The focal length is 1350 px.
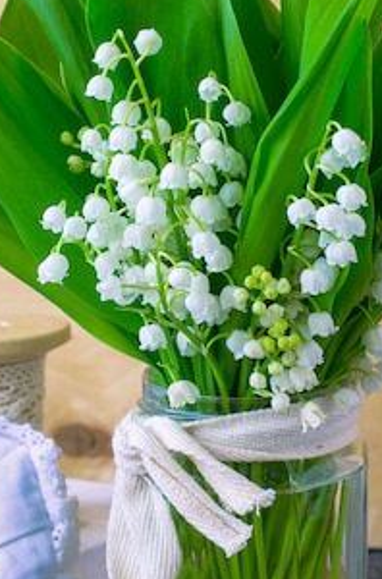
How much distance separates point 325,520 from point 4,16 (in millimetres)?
267

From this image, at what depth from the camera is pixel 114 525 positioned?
0.59 metres

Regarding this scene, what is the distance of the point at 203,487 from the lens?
57 cm

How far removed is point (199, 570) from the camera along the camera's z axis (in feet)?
1.92

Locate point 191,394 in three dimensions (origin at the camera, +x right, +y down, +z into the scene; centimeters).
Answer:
(0, 4, 55)

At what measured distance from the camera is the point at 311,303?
21.4 inches

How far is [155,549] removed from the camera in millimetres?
566

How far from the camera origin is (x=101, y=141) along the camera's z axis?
1.72ft

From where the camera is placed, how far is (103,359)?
3.31ft

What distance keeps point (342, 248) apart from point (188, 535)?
16cm

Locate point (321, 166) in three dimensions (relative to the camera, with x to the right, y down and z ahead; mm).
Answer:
(47, -44, 493)

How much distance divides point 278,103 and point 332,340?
10 centimetres

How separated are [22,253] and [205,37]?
0.14 meters

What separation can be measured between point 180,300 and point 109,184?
0.19 ft

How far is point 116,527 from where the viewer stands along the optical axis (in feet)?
1.95

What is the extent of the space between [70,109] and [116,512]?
0.18 meters

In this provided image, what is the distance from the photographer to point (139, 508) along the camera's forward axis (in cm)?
58

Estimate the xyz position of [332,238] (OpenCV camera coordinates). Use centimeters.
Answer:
(5, -2, 51)
